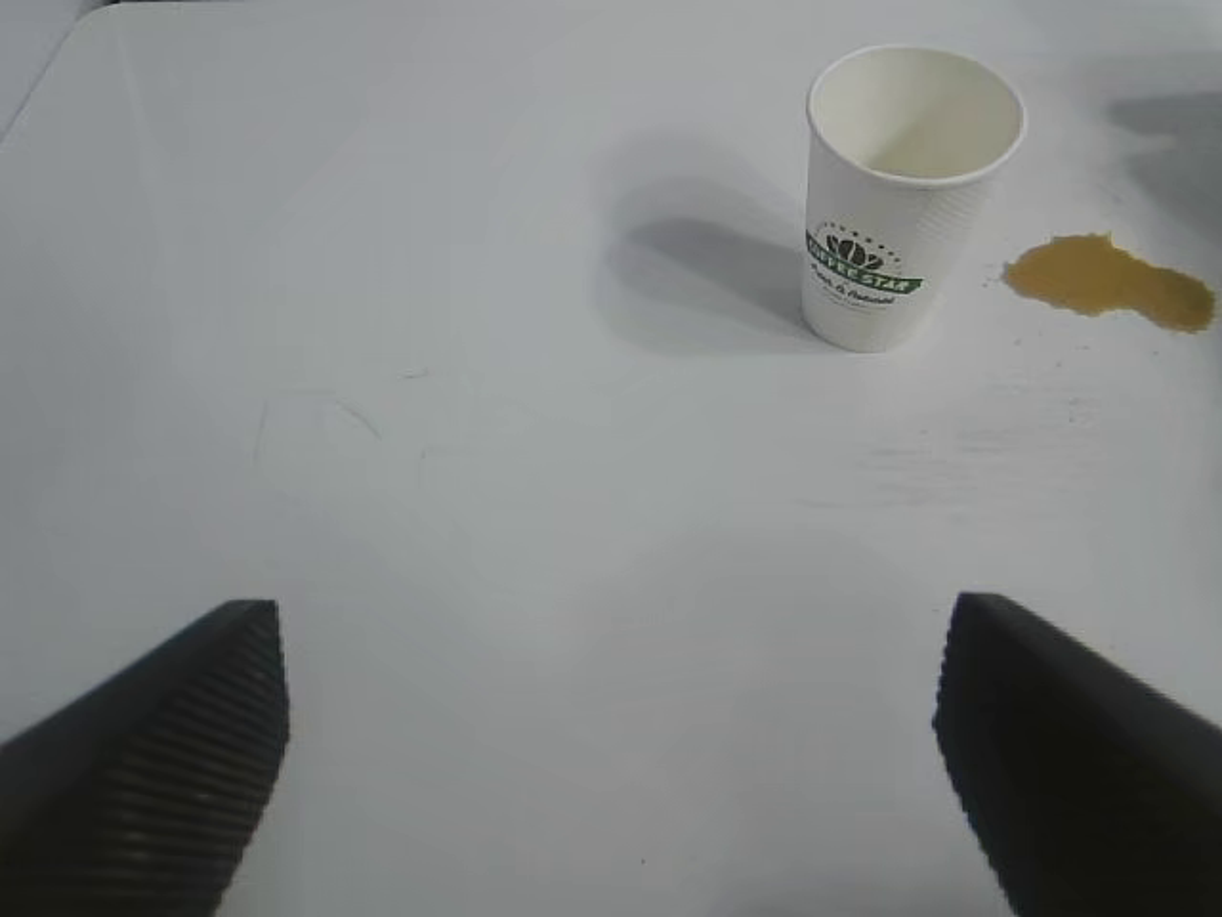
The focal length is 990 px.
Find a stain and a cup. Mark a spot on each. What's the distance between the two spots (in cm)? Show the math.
Stain: at (1083, 276), depth ≈ 50.7 cm
Cup: at (913, 125), depth ≈ 45.1 cm
Offset in the image plane ≈ 11.9 cm
Depth offset = 50.7 − 45.1 = 5.6 cm
Total distance = √(offset in the image plane² + depth offset²) = √(11.9² + 5.6²) = 13.2 cm
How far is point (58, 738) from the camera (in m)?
0.086
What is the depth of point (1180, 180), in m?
0.545
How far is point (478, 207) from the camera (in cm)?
54.7
